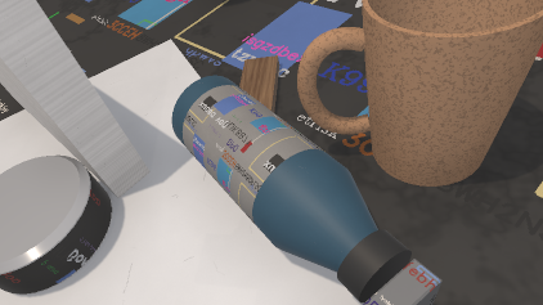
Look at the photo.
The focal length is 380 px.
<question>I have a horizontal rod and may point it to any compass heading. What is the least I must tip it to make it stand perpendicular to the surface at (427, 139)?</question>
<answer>4 degrees.</answer>
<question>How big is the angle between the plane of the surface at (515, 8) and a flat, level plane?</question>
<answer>87 degrees.</answer>
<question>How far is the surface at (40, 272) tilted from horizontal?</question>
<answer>90 degrees.</answer>
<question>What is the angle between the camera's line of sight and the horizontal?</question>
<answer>46 degrees.</answer>
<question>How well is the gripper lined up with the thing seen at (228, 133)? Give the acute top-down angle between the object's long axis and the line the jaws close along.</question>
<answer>56 degrees.</answer>
